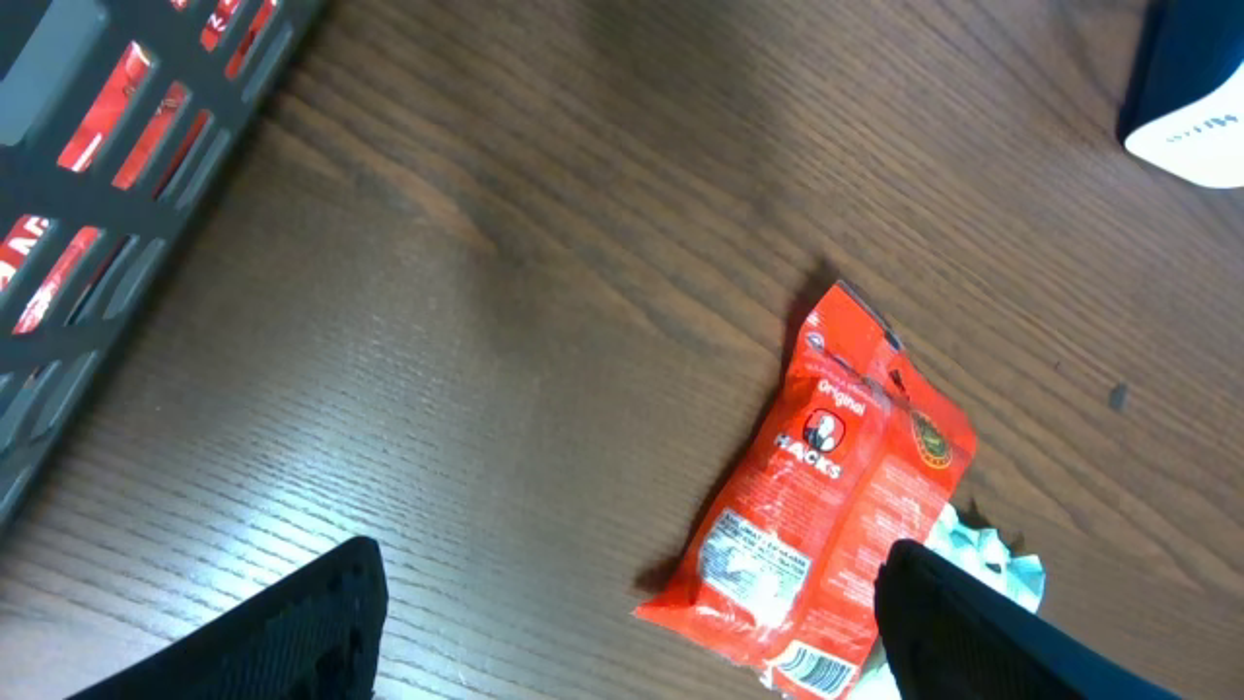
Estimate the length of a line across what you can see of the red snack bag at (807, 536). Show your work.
Actual span ≈ 15.5 cm
Edges: (735, 661), (910, 362)
Span in the image = √((910 - 735)² + (661 - 362)²) = 346 px
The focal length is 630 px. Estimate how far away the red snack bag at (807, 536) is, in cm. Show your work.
Distance from the camera = focal length · actual span / span in the image = 630 · 15.5 / 346 = 28.2 cm
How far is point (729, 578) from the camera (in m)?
0.253
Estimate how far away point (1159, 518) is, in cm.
36.0
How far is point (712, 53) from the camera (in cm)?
27.6
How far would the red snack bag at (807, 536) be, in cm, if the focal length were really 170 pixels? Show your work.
Distance from the camera = focal length · actual span / span in the image = 170 · 15.5 / 346 = 7.6 cm
